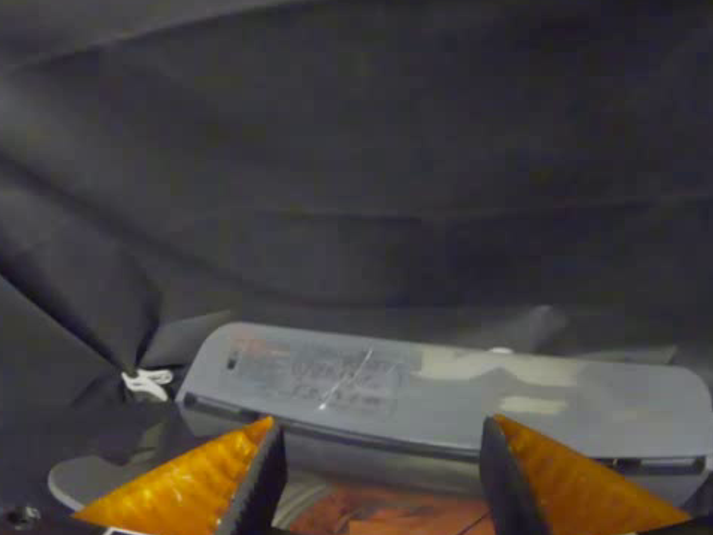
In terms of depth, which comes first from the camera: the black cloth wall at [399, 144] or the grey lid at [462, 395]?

The grey lid.

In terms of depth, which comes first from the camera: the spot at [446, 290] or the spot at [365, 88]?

The spot at [365, 88].

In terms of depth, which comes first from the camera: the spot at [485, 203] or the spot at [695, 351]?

The spot at [485, 203].

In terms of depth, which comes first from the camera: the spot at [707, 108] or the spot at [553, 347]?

The spot at [707, 108].

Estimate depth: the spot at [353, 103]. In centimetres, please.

43.7 centimetres.

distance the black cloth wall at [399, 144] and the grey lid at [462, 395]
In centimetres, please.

31.2 centimetres.

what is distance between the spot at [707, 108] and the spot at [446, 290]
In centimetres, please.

47.3 centimetres.

